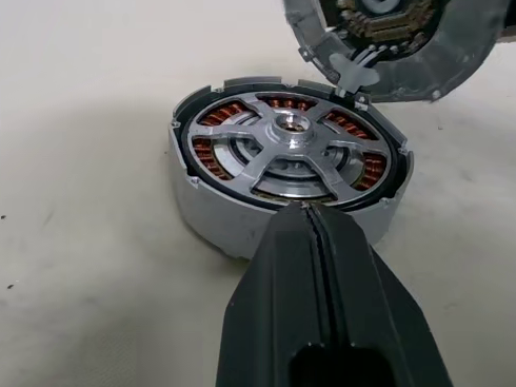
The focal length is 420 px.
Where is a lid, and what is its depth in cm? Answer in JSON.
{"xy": [395, 11], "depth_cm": 13.8}
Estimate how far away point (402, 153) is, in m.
0.162
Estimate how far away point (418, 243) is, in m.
0.162
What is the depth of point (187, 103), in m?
0.167
